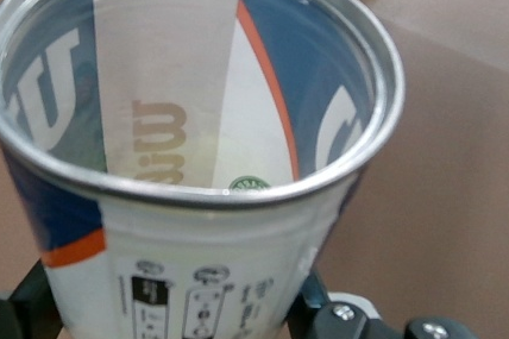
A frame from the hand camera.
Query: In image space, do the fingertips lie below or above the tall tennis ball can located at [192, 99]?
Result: below
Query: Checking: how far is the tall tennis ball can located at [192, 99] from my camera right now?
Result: 15.7 cm
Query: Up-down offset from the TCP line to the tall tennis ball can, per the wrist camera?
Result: 6.5 cm up
